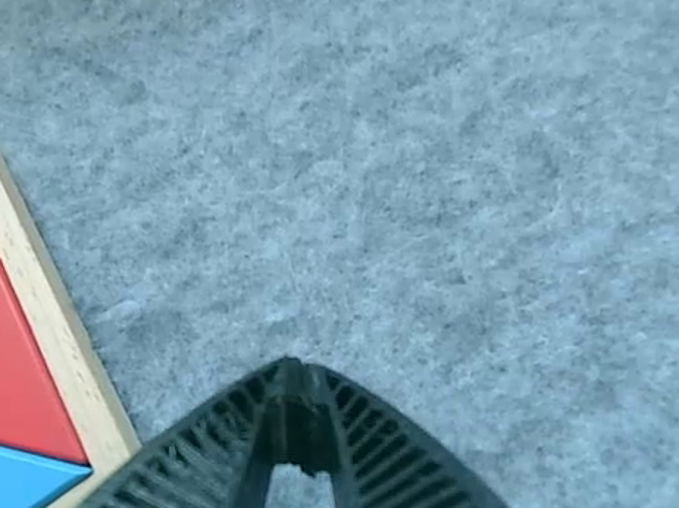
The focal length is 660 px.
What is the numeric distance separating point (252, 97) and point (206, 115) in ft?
0.048

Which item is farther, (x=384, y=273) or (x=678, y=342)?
(x=384, y=273)

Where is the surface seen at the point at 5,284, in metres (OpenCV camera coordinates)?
(-0.090, 0.008, 0.180)

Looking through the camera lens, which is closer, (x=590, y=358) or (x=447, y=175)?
(x=590, y=358)

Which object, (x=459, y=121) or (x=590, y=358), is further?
(x=459, y=121)

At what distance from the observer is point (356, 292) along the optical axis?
0.546 feet

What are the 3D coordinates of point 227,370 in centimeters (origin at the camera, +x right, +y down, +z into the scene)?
(-2.8, 2.9, 16.7)

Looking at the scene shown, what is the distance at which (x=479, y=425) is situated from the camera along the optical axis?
0.489 feet

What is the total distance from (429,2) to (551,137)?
0.056m

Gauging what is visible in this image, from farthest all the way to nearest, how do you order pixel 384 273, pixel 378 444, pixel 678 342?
pixel 384 273
pixel 678 342
pixel 378 444

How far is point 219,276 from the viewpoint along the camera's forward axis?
0.579 ft

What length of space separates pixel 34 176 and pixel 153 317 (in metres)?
0.065

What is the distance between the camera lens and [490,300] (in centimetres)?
15.8

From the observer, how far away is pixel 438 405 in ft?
0.501

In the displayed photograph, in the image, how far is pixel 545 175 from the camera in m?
0.165

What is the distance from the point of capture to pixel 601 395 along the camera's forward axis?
0.476 ft

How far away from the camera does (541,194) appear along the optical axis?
0.538 ft

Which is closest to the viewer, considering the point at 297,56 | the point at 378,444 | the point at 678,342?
the point at 378,444

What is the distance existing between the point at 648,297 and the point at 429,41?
0.298 feet

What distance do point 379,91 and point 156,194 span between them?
0.230 feet

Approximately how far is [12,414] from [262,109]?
0.341ft

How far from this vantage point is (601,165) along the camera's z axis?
0.534 ft

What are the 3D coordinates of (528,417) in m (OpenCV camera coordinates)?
(0.042, 0.036, 0.147)
